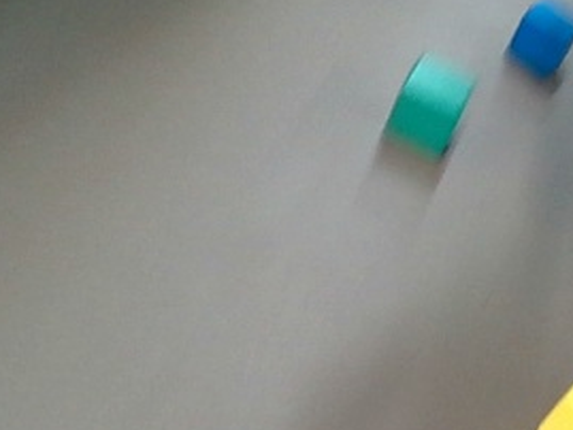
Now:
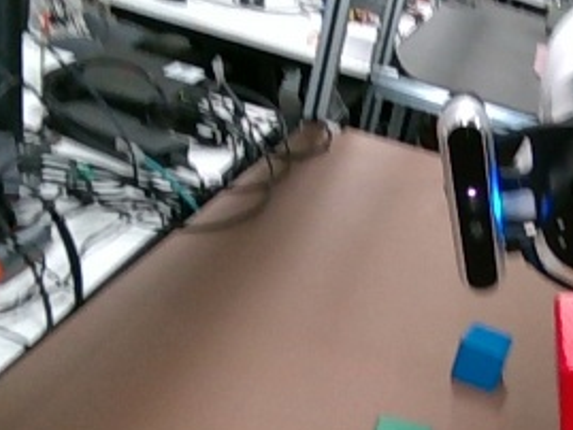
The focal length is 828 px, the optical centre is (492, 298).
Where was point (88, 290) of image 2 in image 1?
out of view
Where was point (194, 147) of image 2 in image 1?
out of view
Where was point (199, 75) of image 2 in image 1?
out of view
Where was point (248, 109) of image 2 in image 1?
out of view
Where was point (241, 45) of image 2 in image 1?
out of view
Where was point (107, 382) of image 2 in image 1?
out of view
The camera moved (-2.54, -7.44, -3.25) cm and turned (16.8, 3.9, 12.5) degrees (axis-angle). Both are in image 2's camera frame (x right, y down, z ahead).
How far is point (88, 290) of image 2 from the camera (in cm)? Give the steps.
Match in image 1: out of view, so can't triangulate
Depth ≈ 84.1 cm
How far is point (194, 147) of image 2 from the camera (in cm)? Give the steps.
Match in image 1: out of view, so can't triangulate
Depth ≈ 124.8 cm
